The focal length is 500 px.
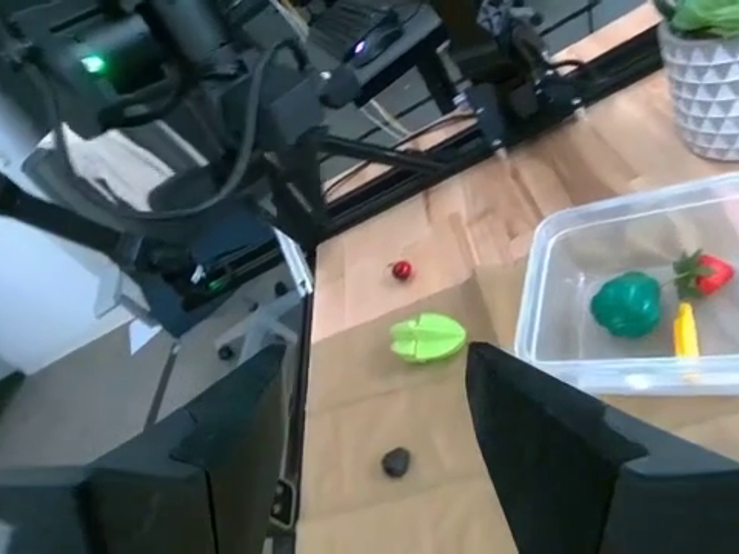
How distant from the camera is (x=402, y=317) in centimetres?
58.2

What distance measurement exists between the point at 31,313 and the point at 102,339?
0.47 meters

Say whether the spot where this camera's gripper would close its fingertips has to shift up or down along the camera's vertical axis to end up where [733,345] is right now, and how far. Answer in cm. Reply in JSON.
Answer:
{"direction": "down", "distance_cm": 3.1}

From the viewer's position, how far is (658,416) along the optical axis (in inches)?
14.60

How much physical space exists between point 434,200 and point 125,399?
8.142 feet

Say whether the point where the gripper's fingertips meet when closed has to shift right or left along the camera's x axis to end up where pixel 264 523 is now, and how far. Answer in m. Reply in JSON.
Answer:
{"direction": "left", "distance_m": 0.022}

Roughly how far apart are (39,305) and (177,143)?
6.774 feet

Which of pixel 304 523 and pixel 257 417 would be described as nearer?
pixel 257 417

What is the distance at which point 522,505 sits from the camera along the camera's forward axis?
83mm

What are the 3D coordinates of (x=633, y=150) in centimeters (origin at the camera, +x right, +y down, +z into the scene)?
(29.4, -14.2, 57.4)

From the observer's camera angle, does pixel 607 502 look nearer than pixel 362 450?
Yes

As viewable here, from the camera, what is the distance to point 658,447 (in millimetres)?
64

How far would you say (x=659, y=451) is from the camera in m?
0.06

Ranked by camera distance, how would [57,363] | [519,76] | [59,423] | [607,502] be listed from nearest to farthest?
[607,502] < [519,76] < [59,423] < [57,363]

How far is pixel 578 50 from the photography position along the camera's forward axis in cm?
77.6

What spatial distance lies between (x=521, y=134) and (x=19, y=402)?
395.6cm

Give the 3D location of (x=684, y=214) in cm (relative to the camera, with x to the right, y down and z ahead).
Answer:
(25.4, -5.1, 41.9)

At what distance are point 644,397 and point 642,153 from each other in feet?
0.99

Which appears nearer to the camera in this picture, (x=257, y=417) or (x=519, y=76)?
(x=257, y=417)

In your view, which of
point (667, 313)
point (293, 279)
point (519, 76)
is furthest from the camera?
point (293, 279)

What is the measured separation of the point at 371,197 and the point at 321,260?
0.13 metres

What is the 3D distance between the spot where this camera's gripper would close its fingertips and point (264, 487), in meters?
0.04

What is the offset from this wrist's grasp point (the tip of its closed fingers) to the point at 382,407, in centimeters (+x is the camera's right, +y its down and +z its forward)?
(0.9, 11.3, 39.7)

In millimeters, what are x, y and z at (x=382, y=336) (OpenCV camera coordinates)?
(14, 68, 577)

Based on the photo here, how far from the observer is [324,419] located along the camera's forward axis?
21.09 inches

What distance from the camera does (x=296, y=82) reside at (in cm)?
35.8

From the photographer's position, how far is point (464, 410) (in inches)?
17.96
